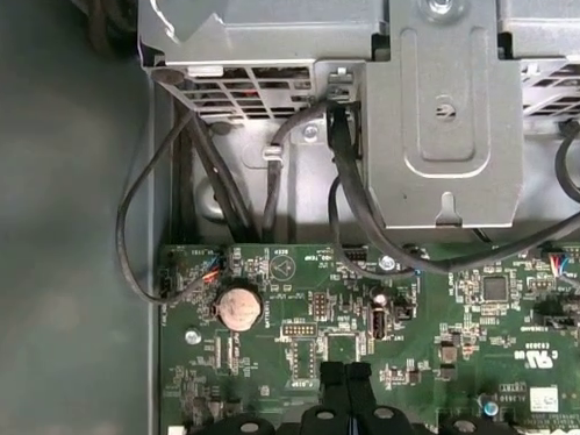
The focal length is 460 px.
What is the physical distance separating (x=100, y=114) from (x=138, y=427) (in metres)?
0.138

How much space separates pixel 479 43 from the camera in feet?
0.456

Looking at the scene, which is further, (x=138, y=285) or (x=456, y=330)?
(x=456, y=330)

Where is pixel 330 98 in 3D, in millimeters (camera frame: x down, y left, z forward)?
(-47, -16, 179)

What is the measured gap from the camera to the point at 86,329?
0.167 m

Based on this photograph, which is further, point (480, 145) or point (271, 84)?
point (271, 84)

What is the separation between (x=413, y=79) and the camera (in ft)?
0.461

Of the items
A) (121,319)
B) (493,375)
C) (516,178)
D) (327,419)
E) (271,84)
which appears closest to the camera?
(327,419)

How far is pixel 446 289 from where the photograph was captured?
0.220 meters

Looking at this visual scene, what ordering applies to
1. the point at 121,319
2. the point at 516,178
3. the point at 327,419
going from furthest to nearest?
1. the point at 121,319
2. the point at 516,178
3. the point at 327,419

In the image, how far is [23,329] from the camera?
0.435 feet

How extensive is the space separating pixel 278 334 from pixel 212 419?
0.168 feet

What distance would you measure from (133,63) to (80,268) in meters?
0.093

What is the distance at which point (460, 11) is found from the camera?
0.139 m

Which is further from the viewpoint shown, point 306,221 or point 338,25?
point 306,221

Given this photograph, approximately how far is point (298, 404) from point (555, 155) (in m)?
0.180

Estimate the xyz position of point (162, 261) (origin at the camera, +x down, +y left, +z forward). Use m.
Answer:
(0.021, 0.062, 0.228)

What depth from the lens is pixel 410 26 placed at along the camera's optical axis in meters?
0.140

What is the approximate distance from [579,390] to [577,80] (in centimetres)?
14.6

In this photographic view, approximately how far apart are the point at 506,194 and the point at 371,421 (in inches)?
3.10

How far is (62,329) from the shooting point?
152mm

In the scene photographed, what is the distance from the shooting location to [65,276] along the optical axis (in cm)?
15.4

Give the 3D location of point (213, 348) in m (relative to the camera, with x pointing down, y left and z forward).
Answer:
(0.063, 0.037, 0.228)
